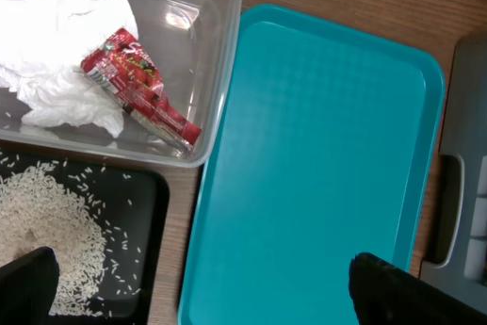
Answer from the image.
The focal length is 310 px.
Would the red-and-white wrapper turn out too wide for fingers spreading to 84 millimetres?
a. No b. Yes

a. No

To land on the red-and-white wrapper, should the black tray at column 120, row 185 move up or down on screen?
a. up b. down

a. up

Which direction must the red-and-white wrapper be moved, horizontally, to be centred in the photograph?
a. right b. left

a. right

